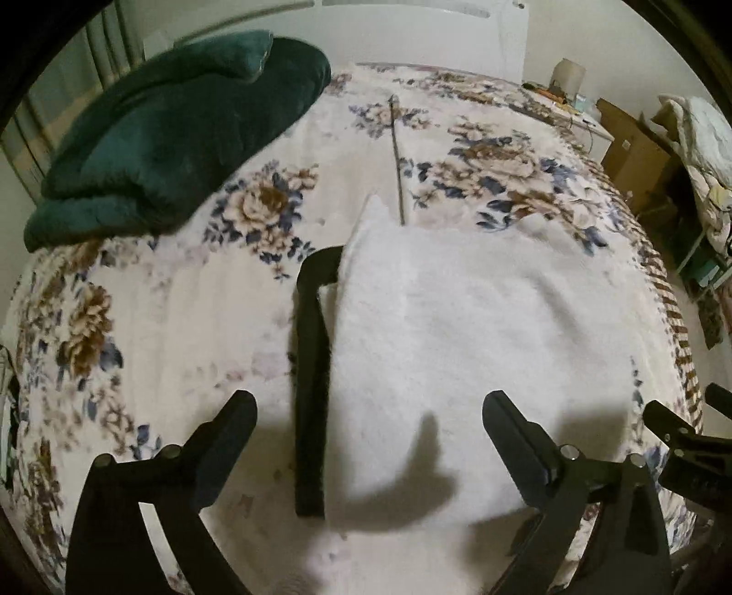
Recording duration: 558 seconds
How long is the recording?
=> The recording is 558 seconds long.
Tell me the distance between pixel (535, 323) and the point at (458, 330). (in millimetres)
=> about 63 millimeters
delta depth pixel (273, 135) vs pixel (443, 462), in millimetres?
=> about 313 millimeters
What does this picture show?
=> A fluffy white cloth lies on a floral bedspread in front of dark gripper jaws, with a dark green blanket folded near the head of the bed.
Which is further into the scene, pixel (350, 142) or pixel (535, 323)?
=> pixel (350, 142)
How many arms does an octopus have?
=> An octopus has eight arms.
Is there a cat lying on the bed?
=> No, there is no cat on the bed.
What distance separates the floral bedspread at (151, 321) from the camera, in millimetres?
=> about 271 millimeters
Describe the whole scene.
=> The view looks over a bed with a cream bedspread patterned with brown and blue flowers, on which a fluffy white cloth lies over something dark. A thick dark green blanket is heaped at the upper left, and a cardboard box and a small cluttered table stand to the right of the bed. Dark gripper jaws reach in from the bottom of the view.
